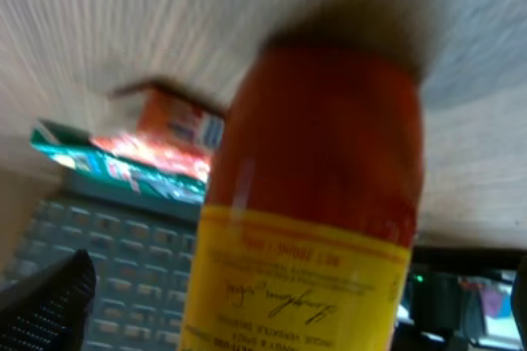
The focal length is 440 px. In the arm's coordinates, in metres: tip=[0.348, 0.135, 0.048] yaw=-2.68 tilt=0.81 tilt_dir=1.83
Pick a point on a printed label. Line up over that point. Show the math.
Printed label: at (297, 284)
Where the gripper would land: (312, 230)
Error right in the image ≈ -0.001 m
Error up in the image ≈ -0.004 m
Image right, in the arm's axes = (cos(yaw), sin(yaw)) = (cos(-2.68), sin(-2.68)) = (-0.895, -0.445)
Image up, in the arm's axes = (-sin(yaw), cos(yaw)) = (0.445, -0.895)
Move = error right × image right + error up × image up = -0.001 × (-0.895, -0.445) + (-0.004) × (0.445, -0.895) = (-0.001, 0.004) m
New position = tip + move = (0.348, 0.135) + (-0.001, 0.004) = (0.347, 0.139) m
Distance to move = √((-0.001)² + 0.004²) = 0.004 m
Lined up before moving (within 0.02 m)? 0.004 < 0.02, so yes
